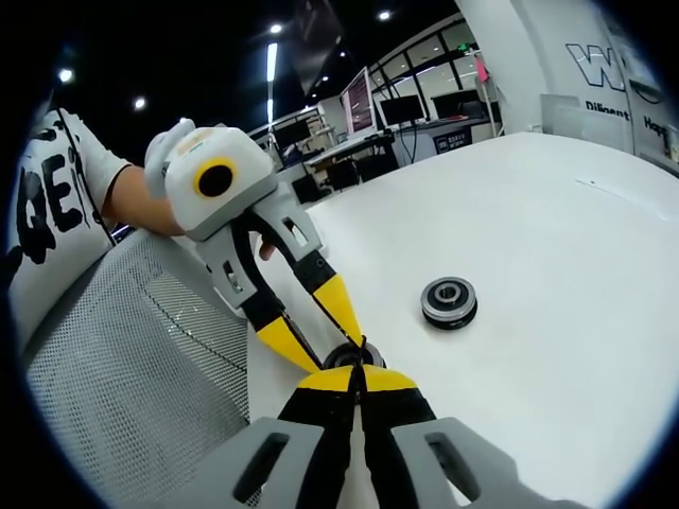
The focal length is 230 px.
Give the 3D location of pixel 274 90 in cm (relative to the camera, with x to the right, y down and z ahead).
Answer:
(-145.6, -329.5, 326.4)

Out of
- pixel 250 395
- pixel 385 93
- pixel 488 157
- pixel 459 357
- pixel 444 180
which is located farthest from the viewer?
pixel 385 93

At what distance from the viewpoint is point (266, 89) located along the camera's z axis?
10.211 feet

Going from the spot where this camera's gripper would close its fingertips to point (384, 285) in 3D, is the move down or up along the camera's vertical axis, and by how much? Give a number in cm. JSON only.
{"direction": "up", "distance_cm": 3.8}

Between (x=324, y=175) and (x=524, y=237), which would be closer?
(x=524, y=237)

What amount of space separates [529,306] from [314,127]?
5.023 m

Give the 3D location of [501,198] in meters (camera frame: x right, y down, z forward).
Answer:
(0.223, -0.091, 0.267)

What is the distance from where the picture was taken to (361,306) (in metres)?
0.201

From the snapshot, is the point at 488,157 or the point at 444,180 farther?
the point at 488,157

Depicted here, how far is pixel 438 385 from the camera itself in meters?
0.115

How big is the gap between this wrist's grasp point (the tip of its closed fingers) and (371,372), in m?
0.031

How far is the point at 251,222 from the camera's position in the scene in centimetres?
16.1

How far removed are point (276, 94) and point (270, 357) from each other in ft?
16.092

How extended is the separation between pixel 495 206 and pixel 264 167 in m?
0.286

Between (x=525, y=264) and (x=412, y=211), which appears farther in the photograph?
(x=412, y=211)

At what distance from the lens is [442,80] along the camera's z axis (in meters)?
2.585

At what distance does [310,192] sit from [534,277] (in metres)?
3.742

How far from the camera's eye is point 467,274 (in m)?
0.183

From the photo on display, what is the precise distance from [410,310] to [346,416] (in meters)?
0.127

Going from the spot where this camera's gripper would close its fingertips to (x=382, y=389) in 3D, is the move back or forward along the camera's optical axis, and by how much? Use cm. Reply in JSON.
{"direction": "back", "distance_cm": 4.8}

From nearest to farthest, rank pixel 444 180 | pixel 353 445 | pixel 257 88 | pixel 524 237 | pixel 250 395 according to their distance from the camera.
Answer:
pixel 353 445 → pixel 250 395 → pixel 524 237 → pixel 444 180 → pixel 257 88

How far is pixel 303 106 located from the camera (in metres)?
4.260

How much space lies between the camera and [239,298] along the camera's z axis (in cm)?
13.2

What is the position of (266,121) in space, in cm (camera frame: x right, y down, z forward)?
(-191.1, -322.3, 423.7)

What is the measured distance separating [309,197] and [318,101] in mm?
2632

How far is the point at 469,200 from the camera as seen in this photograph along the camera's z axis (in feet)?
0.973

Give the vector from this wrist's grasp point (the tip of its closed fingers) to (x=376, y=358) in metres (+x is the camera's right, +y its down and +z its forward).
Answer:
(0.013, 0.000, 0.006)
